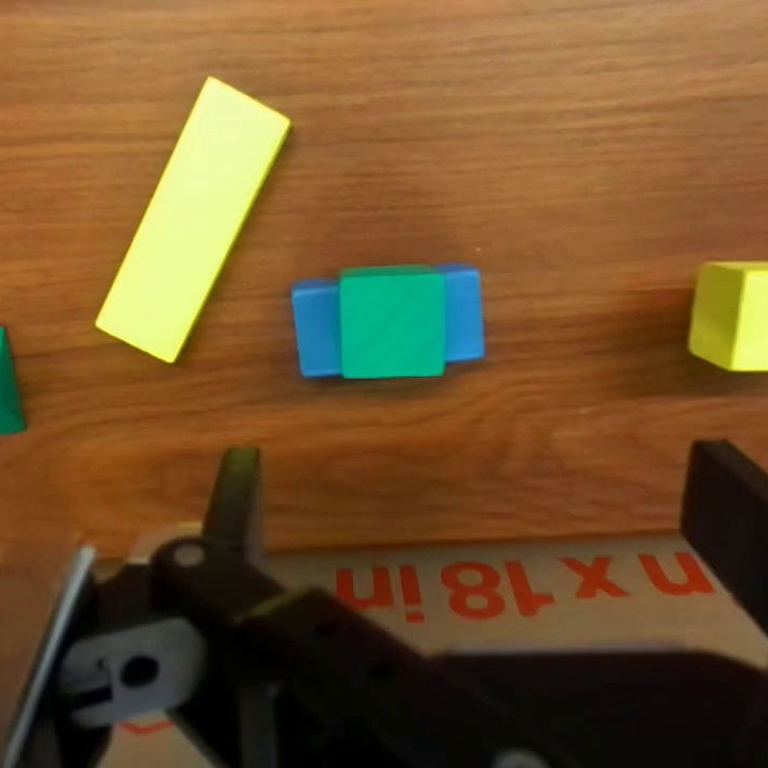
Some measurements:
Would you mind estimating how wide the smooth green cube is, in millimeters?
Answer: 29
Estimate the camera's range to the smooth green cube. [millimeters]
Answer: 224
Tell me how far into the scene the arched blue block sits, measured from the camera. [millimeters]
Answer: 249
